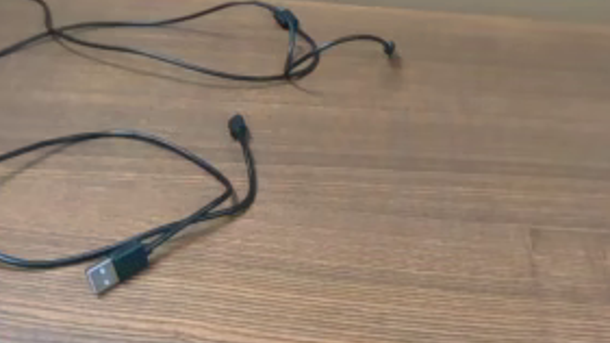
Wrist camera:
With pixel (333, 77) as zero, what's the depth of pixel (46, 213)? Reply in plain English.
Close to -12.5cm.
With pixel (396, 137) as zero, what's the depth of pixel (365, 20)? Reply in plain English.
Close to 14.0cm.
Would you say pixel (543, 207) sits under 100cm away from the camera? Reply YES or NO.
YES.
